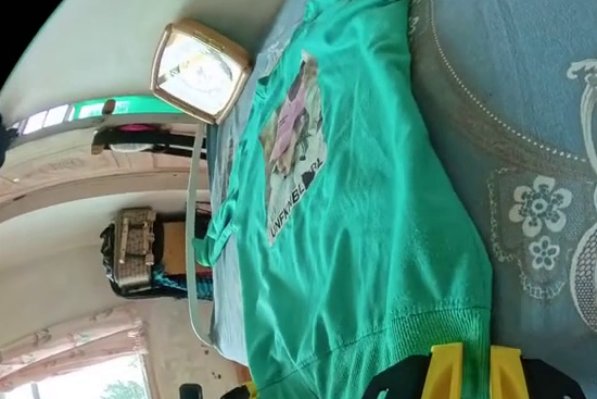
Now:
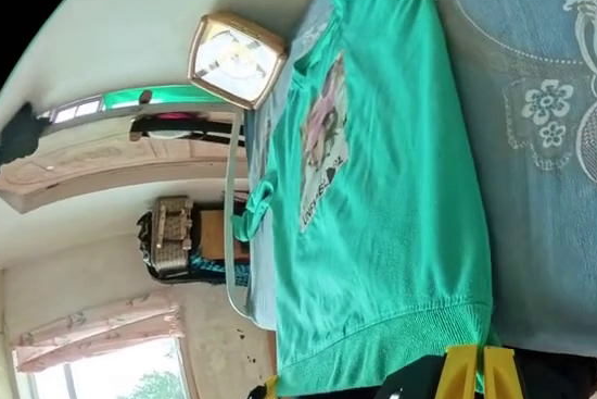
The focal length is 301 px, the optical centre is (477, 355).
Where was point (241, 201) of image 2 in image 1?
[203, 216]
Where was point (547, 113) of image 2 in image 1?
[539, 223]
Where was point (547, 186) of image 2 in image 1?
[534, 317]
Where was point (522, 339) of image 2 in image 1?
out of view
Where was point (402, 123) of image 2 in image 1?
[369, 193]
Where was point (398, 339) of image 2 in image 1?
out of view
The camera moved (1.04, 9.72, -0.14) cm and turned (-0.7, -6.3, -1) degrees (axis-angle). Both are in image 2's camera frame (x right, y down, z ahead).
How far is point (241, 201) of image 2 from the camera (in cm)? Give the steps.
Same point in image 1: (203, 216)
Lens distortion: too large to triangulate
Depth ≈ 210.0 cm
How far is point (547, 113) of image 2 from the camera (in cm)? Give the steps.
Same point in image 1: (539, 223)
Lens distortion: too large to triangulate
Depth ≈ 19.0 cm
